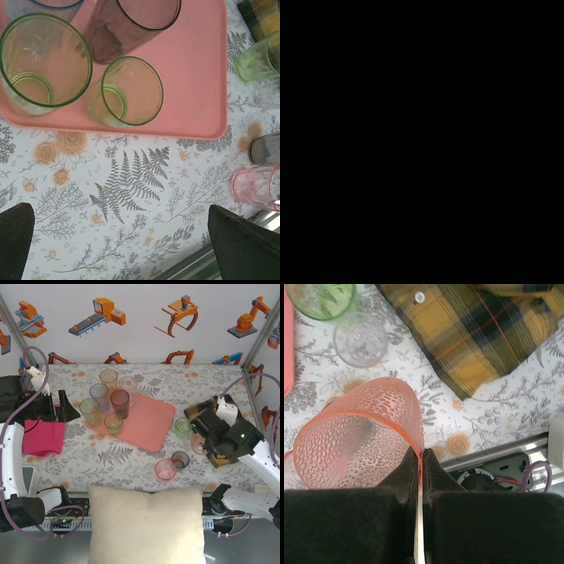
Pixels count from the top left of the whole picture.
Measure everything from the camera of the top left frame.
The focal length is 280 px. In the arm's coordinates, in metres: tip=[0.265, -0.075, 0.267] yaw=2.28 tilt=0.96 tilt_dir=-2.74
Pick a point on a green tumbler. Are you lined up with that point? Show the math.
Green tumbler: at (44, 65)
Going straight down, the gripper lands at: (46, 192)
Gap right in the picture ≈ -0.010 m
Gap up in the picture ≈ 0.157 m
Picture right, in the arm's axes = (cos(yaw), sin(yaw)) = (cos(2.28), sin(2.28)) = (-0.651, 0.759)
Picture up, in the arm's axes = (-sin(yaw), cos(yaw)) = (-0.759, -0.651)
Move = gap right × picture right + gap up × picture up = -0.010 × (-0.651, 0.759) + 0.157 × (-0.759, -0.651) = (-0.113, -0.110) m
Goal = tip + move = (0.265, -0.075) + (-0.113, -0.110) = (0.152, -0.185) m
Distance to move = √((-0.113)² + (-0.110)²) = 0.158 m
Lined up (within 0.02 m)? 0.158 ≥ 0.02, so no
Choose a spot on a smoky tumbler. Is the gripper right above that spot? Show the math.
Smoky tumbler: at (131, 25)
Going straight down, the gripper lands at: (46, 192)
Gap right in the picture ≈ 0.063 m
Gap up in the picture ≈ 0.174 m
Picture right, in the arm's axes = (cos(yaw), sin(yaw)) = (cos(2.28), sin(2.28)) = (-0.651, 0.759)
Picture up, in the arm's axes = (-sin(yaw), cos(yaw)) = (-0.759, -0.651)
Move = gap right × picture right + gap up × picture up = 0.063 × (-0.651, 0.759) + 0.174 × (-0.759, -0.651) = (-0.173, -0.065) m
Goal = tip + move = (0.265, -0.075) + (-0.173, -0.065) = (0.092, -0.140) m
Distance to move = √((-0.173)² + (-0.065)²) = 0.185 m
Lined up (within 0.02 m)? 0.185 ≥ 0.02, so no
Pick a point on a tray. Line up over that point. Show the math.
Tray: at (192, 87)
Going straight down, the gripper lands at: (46, 192)
Gap right in the picture ≈ 0.245 m
Gap up in the picture ≈ 0.177 m
Picture right, in the arm's axes = (cos(yaw), sin(yaw)) = (cos(2.28), sin(2.28)) = (-0.651, 0.759)
Picture up, in the arm's axes = (-sin(yaw), cos(yaw)) = (-0.759, -0.651)
Move = gap right × picture right + gap up × picture up = 0.245 × (-0.651, 0.759) + 0.177 × (-0.759, -0.651) = (-0.294, 0.071) m
Goal = tip + move = (0.265, -0.075) + (-0.294, 0.071) = (-0.029, -0.004) m
Distance to move = √((-0.294)² + 0.071²) = 0.302 m
Lined up already (within 0.02 m)? 0.302 ≥ 0.02, so no
